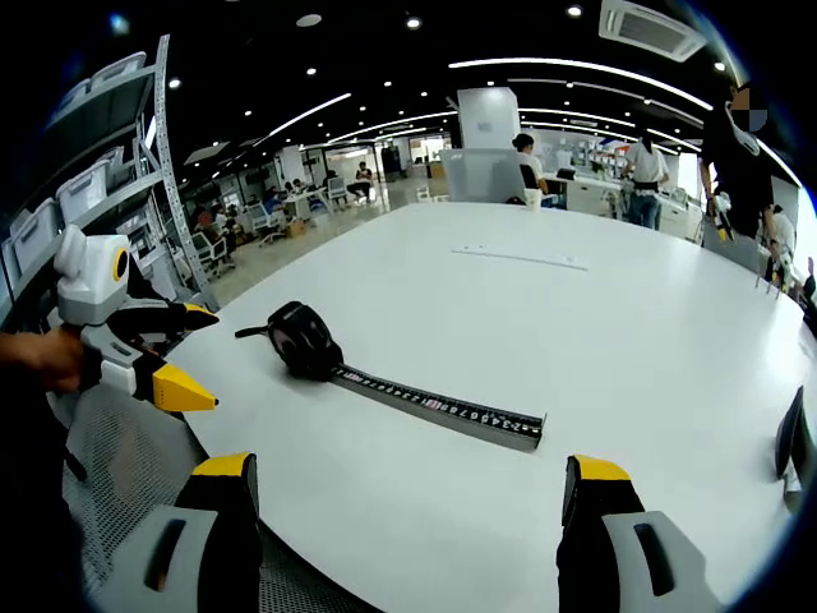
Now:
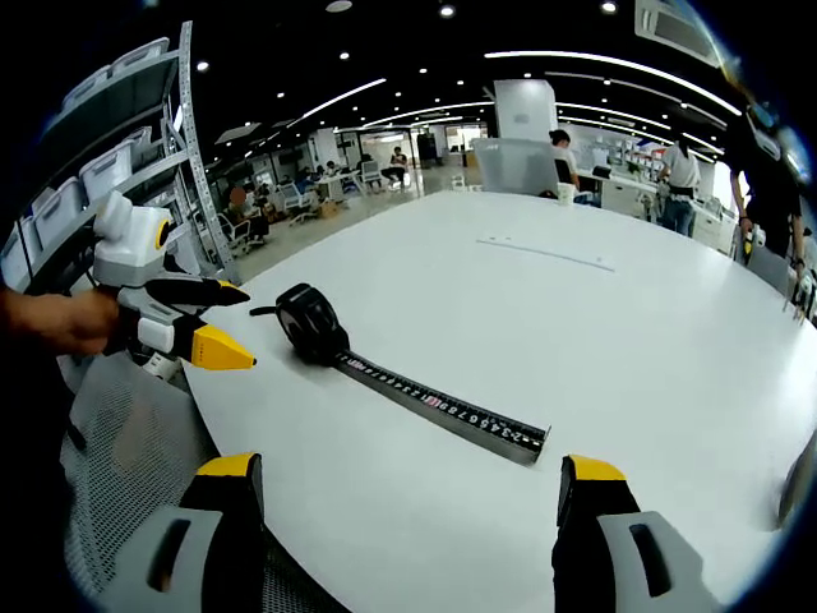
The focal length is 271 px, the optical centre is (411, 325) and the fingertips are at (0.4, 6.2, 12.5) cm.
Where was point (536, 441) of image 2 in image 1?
[535, 428]
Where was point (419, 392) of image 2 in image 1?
[419, 397]
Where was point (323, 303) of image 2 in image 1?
[316, 319]
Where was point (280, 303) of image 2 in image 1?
[272, 322]
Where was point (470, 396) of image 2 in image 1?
[466, 396]
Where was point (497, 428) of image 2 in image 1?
[497, 421]
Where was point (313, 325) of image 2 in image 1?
[308, 341]
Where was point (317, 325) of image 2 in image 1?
[312, 341]
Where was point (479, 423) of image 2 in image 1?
[480, 419]
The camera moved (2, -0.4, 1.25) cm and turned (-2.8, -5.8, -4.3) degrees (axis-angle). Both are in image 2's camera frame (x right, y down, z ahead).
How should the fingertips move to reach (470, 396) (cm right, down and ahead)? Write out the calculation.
Match in image 1: (466, 396)
Lens distortion: small
Corrected for the turn = (466, 396) rotated by (2.8, 5.8, 4.3) degrees = (489, 389)
Disparity in x = 489 - 470 = 19 px
Pixels from centre = 489 - 411 = 78 px
Depth = (focal length · move right - pixels from centre · move ahead) / disparity = (271 · 2 - 78 · 1.25) / 19 = (542 - 97.5) / 19 = 444.5 / 19 = 23.4 cm
Right of the camera ≈ 5.3 cm
Down from the camera ≈ 6.4 cm
From the fingertips = (right, down, depth) - fingertips = (5.3, 6.4, 23.4) - (0.4, 6.2, 12.5) = (4.9, 0.2, 10.9) cm
Between the fingers? no
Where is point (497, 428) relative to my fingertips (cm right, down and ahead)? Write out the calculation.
Match in image 1: (497, 421)
Lens distortion: small
Corrected for the turn = (497, 421) rotated by (2.8, 5.8, 4.3) degrees = (519, 417)
Disparity in x = 519 - 497 = 22 px
Pixels from centre = 519 - 411 = 108 px
Depth = (focal length · move right - pixels from centre · move ahead) / disparity = (271 · 2 - 108 · 1.25) / 22 = (542 - 135) / 22 = 407 / 22 = 18.5 cm
Right of the camera ≈ 6.4 cm
Down from the camera ≈ 7.7 cm
From the fingertips = (right, down, depth) - fingertips = (6.4, 7.7, 18.5) - (0.4, 6.2, 12.5) = (6.0, 1.5, 6.0) cm
Between the fingers? no
